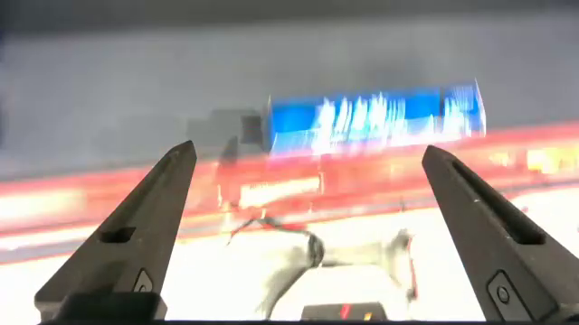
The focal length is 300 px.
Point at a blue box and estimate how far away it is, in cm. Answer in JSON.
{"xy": [318, 125], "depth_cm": 23.0}
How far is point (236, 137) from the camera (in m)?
0.267
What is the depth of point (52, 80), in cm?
26.2
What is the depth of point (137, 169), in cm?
24.9
